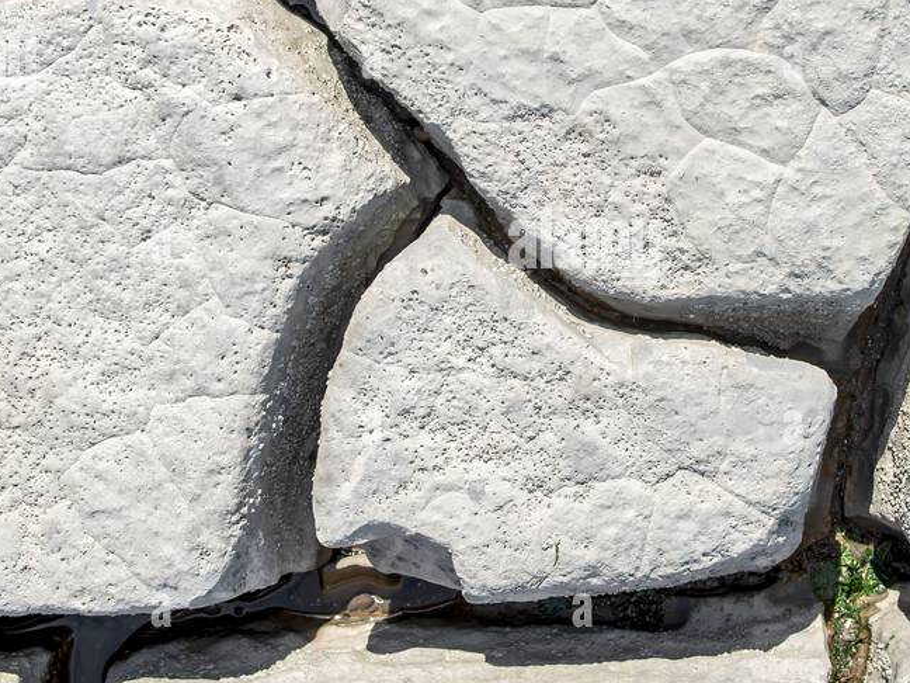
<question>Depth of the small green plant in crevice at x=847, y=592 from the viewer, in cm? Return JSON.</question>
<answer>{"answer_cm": 75.7}</answer>
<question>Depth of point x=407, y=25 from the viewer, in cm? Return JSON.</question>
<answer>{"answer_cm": 63.9}</answer>
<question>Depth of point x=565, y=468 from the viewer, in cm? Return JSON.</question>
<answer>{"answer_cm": 66.1}</answer>
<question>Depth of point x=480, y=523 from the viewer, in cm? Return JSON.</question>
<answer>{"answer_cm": 66.3}</answer>
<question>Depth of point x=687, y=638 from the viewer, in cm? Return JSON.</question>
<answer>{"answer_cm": 74.2}</answer>
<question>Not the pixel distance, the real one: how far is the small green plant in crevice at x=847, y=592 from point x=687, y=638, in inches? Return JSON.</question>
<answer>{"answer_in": 3.4}</answer>
